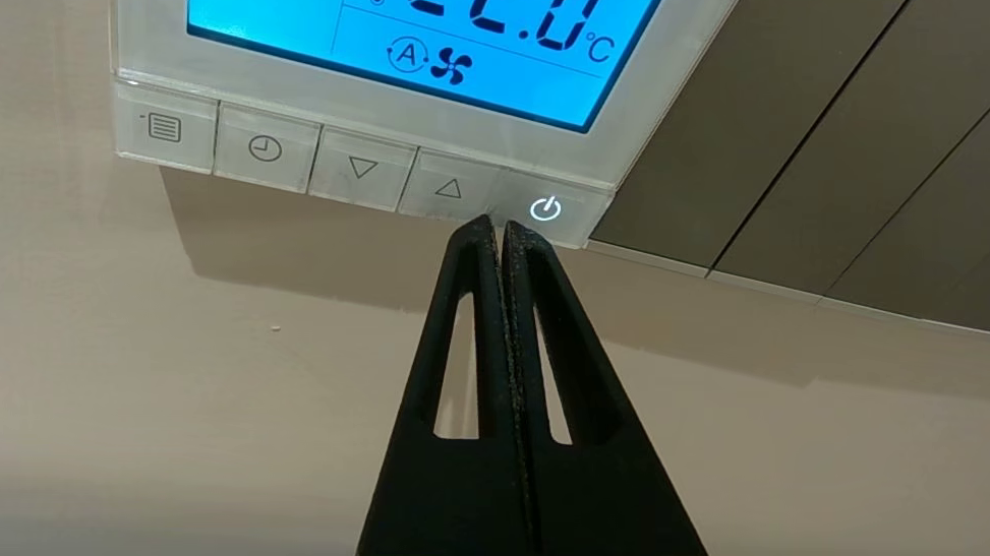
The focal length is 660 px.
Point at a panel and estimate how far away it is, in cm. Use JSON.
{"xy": [149, 9], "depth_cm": 9.4}
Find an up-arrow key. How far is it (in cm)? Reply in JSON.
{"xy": [448, 189], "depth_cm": 11.8}
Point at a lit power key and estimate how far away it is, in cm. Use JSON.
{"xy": [544, 208], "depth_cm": 12.2}
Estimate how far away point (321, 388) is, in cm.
18.6
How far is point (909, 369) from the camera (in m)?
0.192
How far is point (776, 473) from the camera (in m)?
0.233
